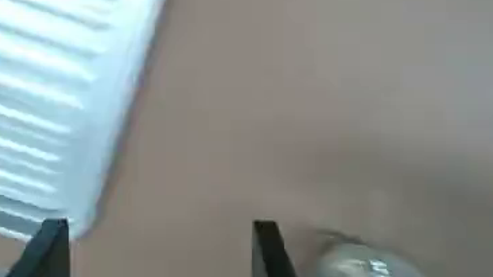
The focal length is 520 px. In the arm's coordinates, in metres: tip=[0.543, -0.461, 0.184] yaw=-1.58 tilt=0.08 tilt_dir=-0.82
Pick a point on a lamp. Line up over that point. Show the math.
Lamp: at (363, 268)
Spot straight below the gripper: (164, 130)
Offset right in the image ~ 0.130 m
Offset up in the image ~ -0.091 m
Image right, in the arm's axes = (cos(yaw), sin(yaw)) = (cos(-1.58), sin(-1.58)) = (-0.009, -1.000)
Image up, in the arm's axes = (-sin(yaw), cos(yaw)) = (1.000, -0.009)
Move = offset right * image right + offset up * image up = 0.130 * (-0.009, -1.000) + (-0.091) * (1.000, -0.009) = (-0.092, -0.129) m
Target = tip + move = (0.543, -0.461) + (-0.092, -0.129) = (0.451, -0.590) m
Length of the move = sqrt((-0.092)**2 + (-0.129)**2) = 0.158 m
Lined up before moving (within 0.02 m)? 0.158 >= 0.02, so no
